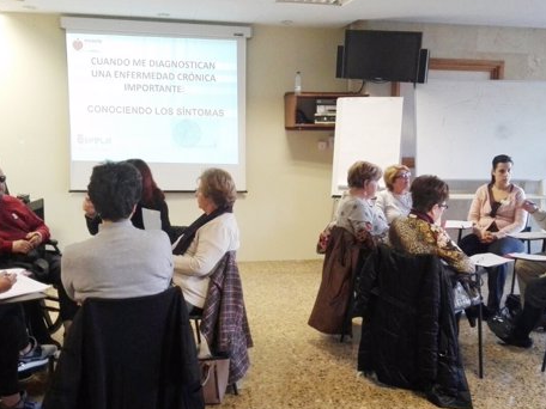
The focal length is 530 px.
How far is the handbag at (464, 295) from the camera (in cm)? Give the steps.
Opposite edges: (458, 281), (458, 312)
Physical size ≈ 17.5 cm
Size in the image = 312 - 281 = 31 px
Distance = focal length · physical size / size in the image = 530 · 17.5 / 31 = 299.2 cm
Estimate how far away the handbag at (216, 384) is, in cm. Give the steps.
Opposite edges: (214, 357), (218, 404)
Physical size ≈ 22.8 cm
Size in the image = √((218 - 214)² + (404 - 357)²) = 47 px
Distance = focal length · physical size / size in the image = 530 · 22.8 / 47 = 257.1 cm
